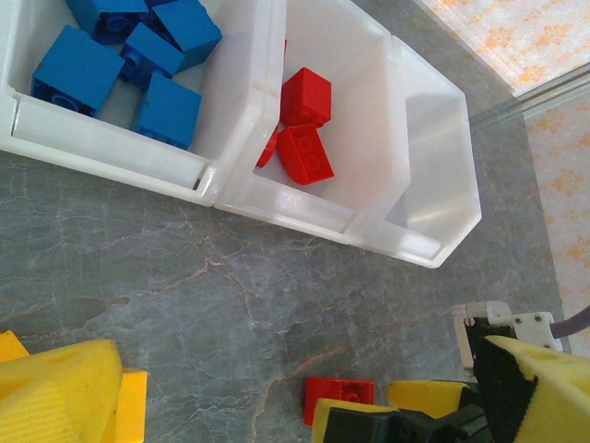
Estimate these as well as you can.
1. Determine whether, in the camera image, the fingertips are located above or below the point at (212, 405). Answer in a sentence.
The fingertips appear above the point at (212, 405) in the camera image.
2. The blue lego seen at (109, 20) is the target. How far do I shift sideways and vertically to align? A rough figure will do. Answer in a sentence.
Translate 11 cm to the left and 9 cm up.
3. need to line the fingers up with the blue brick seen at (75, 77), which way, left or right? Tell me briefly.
Left for the blue brick seen at (75, 77).
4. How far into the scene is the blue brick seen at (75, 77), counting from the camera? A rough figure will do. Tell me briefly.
19 cm from the camera.
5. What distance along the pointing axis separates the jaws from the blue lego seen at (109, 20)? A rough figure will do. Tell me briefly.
18 cm ahead.
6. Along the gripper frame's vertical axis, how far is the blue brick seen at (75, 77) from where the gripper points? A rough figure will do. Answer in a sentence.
Go 6 cm up.
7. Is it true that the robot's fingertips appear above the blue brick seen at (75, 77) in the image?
No.
